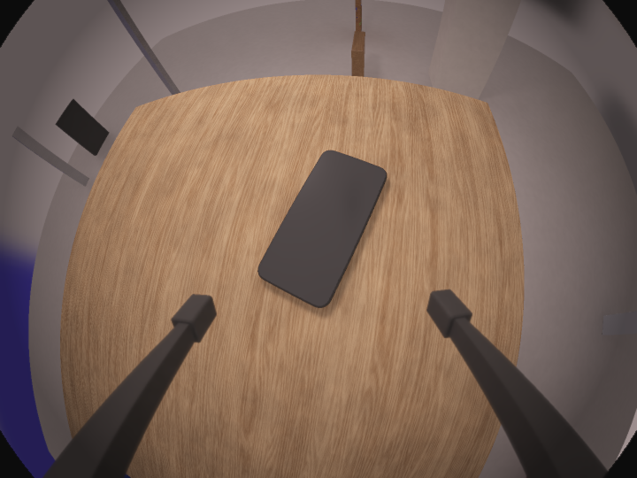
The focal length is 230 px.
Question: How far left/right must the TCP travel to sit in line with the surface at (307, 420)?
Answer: Estimate: 1.2cm to the left.

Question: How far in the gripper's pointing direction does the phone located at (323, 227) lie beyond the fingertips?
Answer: About 14.1cm, forward only.

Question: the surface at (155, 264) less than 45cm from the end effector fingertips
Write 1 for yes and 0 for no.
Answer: 1

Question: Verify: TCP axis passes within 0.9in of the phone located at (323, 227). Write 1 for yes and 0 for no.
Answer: 1

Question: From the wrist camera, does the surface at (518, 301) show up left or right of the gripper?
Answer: Right, judging by the image.

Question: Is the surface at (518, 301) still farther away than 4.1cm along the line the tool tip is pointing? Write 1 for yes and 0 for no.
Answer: 1

